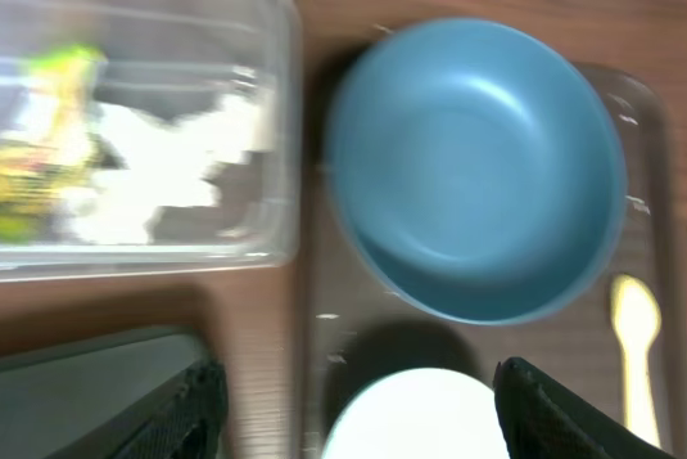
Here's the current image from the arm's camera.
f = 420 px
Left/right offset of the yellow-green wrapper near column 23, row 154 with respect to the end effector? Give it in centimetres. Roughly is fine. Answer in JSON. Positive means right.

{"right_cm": -19}

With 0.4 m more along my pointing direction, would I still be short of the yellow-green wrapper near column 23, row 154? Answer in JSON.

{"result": false}

